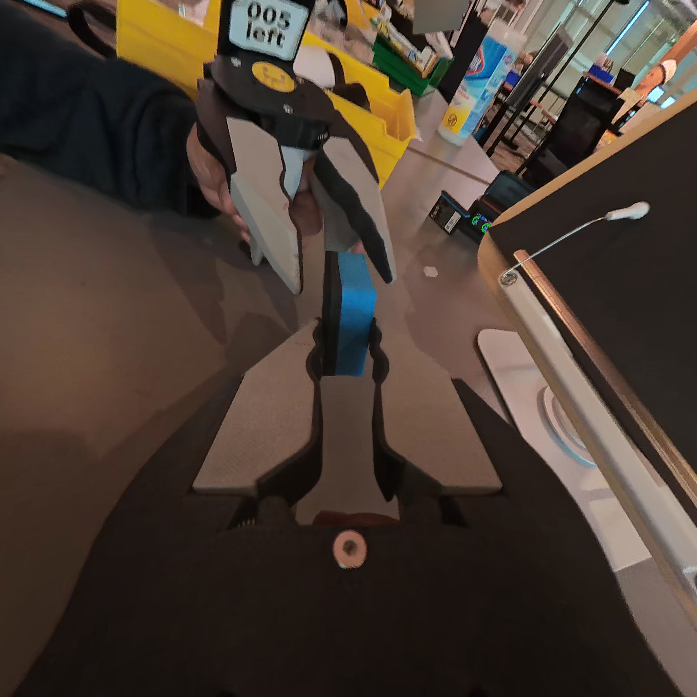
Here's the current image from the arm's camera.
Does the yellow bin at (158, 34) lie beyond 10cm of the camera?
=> yes
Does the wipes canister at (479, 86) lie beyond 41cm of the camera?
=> yes
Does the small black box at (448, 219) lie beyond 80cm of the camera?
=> no
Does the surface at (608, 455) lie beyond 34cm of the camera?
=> no
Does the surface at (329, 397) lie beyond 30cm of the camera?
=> no
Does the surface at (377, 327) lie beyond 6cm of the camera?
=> yes
